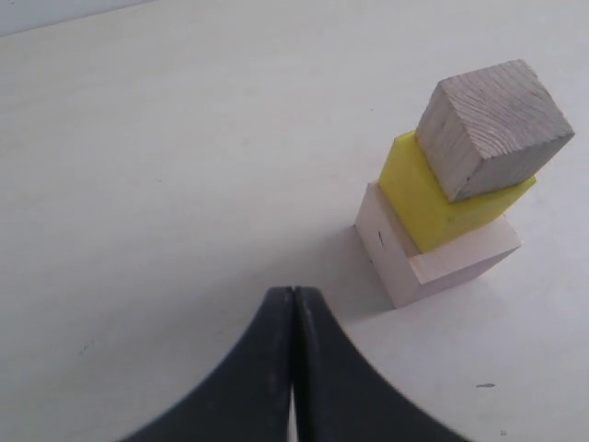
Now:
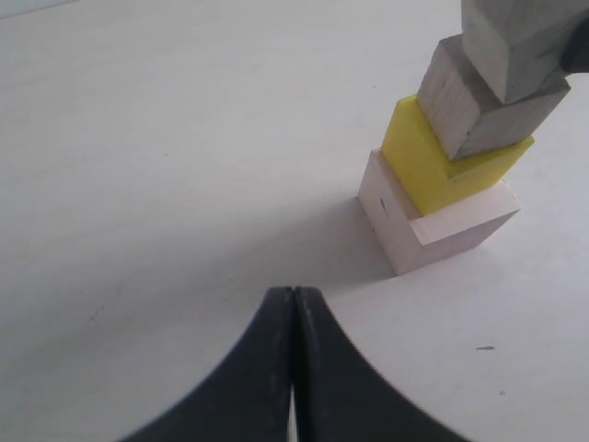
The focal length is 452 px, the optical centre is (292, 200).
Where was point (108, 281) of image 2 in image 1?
[98, 313]
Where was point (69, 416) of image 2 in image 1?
out of view
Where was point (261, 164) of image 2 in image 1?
[257, 190]
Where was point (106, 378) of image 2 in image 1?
[95, 415]
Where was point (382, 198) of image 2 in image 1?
[380, 231]
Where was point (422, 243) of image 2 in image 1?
[421, 282]
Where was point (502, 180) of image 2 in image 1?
[502, 216]
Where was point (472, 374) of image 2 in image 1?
[472, 413]
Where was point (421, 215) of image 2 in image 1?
[420, 252]
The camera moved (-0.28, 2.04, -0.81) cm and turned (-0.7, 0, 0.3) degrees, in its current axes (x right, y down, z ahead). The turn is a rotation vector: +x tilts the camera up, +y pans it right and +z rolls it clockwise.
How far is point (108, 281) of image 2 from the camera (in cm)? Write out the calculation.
Same point in image 1: (98, 313)
Lens distortion: small
With the camera's turn undone = (98, 313) rotated by (0.7, 0, -0.3) degrees = (99, 308)
Disparity in y = 308 - 281 = 27 px
Pixels from centre = 308 - 200 = 108 px
Depth = (focal length · move down - pixels from centre · move ahead) / disparity = (452 · 2.04 - 108 · (-0.81)) / 27 = (922.08 - (-87.48)) / 27 = 1009.56 / 27 = 37.4 cm
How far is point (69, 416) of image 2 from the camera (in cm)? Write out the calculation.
Same point in image 1: out of view, so can't triangulate
Depth ≈ 33.2 cm
